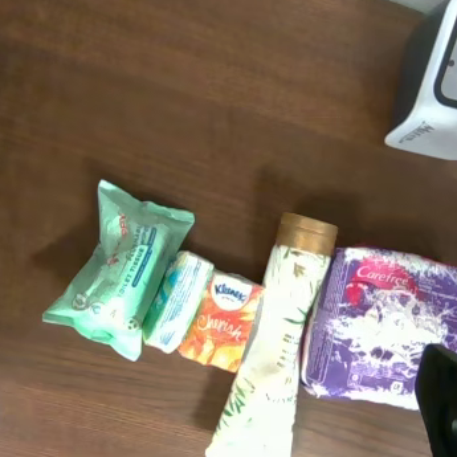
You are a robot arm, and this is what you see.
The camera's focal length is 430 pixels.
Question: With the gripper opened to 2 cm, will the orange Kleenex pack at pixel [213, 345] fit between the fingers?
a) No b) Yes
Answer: a)

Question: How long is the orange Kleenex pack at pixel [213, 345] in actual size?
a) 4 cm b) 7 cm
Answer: b)

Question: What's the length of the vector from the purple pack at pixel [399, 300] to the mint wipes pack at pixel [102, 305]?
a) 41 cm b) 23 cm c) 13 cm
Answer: b)

